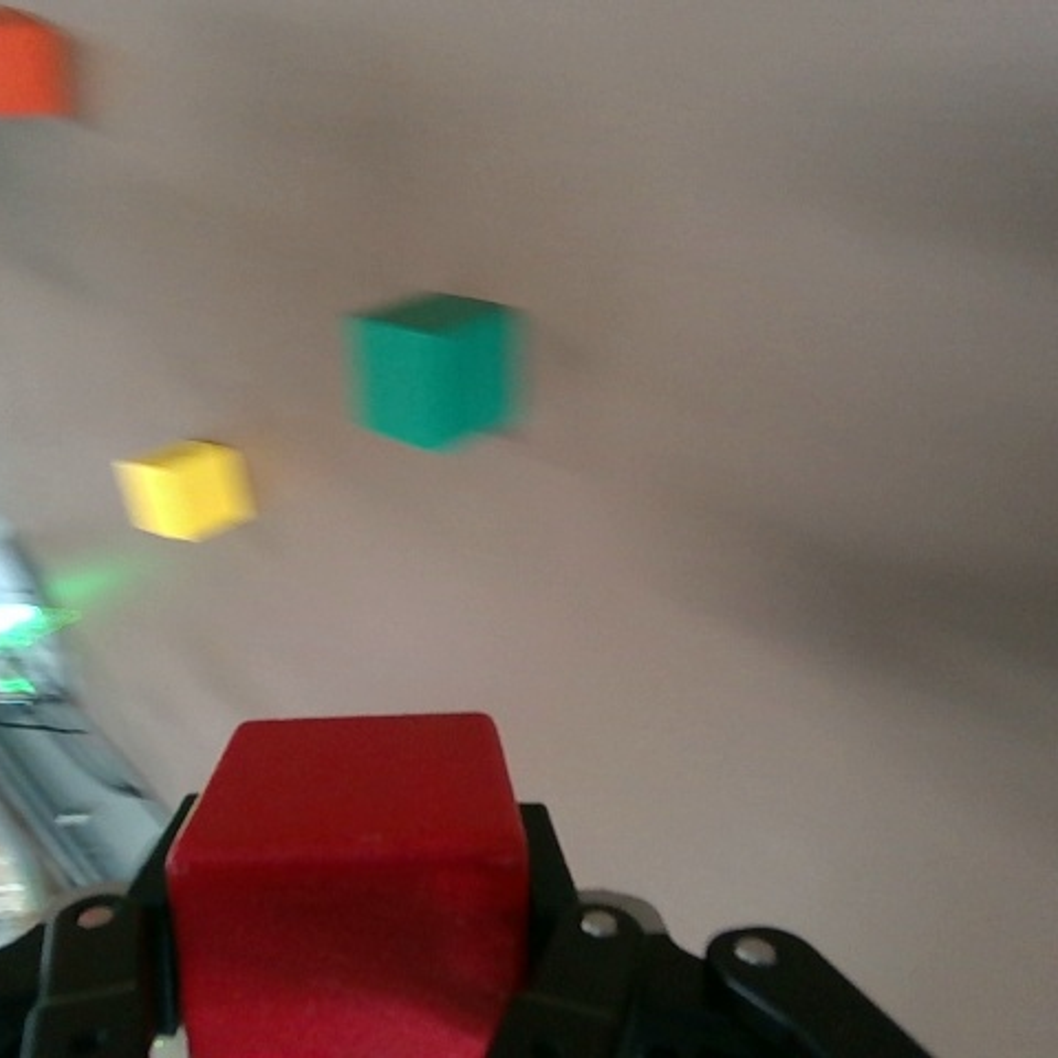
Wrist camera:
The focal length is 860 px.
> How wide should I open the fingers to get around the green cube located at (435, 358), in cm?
~6.8 centimetres
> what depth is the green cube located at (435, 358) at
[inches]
~12.5 inches
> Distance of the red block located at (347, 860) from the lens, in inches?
~4.8 inches
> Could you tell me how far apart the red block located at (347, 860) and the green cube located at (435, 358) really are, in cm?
~22.6 centimetres
